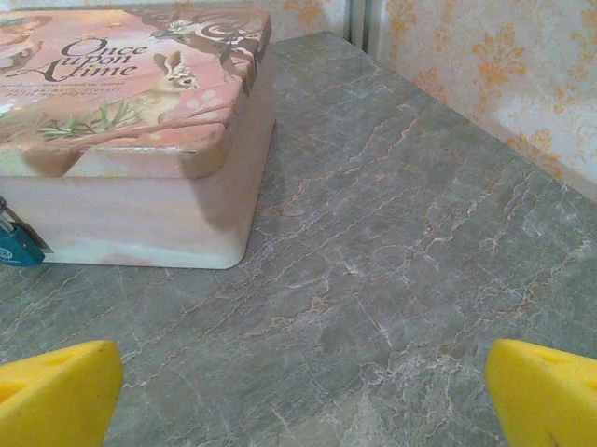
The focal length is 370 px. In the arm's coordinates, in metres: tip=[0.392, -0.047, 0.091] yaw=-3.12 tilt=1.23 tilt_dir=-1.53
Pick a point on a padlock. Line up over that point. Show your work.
Padlock: pixel (17, 244)
Where the gripper would land: (314, 437)
Gap right in the image ≈ -0.148 m
Gap up in the image ≈ 0.080 m
Image right, in the arm's axes = (cos(yaw), sin(yaw)) = (cos(-3.12), sin(-3.12)) = (-1.000, -0.022)
Image up, in the arm's axes = (-sin(yaw), cos(yaw)) = (0.022, -1.000)
Move = gap right × image right + gap up × image up = -0.148 × (-1.000, -0.022) + 0.080 × (0.022, -1.000) = (0.150, -0.077) m
New position = tip + move = (0.392, -0.047) + (0.150, -0.077) = (0.542, -0.124) m
Length of the move = √(0.150² + (-0.077)²) = 0.169 m
Lined up before the move (within 0.02 m)? 0.169 ≥ 0.02, so no
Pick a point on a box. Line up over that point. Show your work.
Box: pixel (131, 140)
Where the gripper would land: (314, 437)
Gap right in the image ≈ -0.070 m
Gap up in the image ≈ 0.090 m
Image right, in the arm's axes = (cos(yaw), sin(yaw)) = (cos(-3.12), sin(-3.12)) = (-1.000, -0.022)
Image up, in the arm's axes = (-sin(yaw), cos(yaw)) = (0.022, -1.000)
Move = gap right × image right + gap up × image up = -0.070 × (-1.000, -0.022) + 0.090 × (0.022, -1.000) = (0.072, -0.088) m
New position = tip + move = (0.392, -0.047) + (0.072, -0.088) = (0.464, -0.135) m
Length of the move = √(0.072² + (-0.088)²) = 0.114 m
Lined up before the move (within 0.02 m)? 0.114 ≥ 0.02, so no
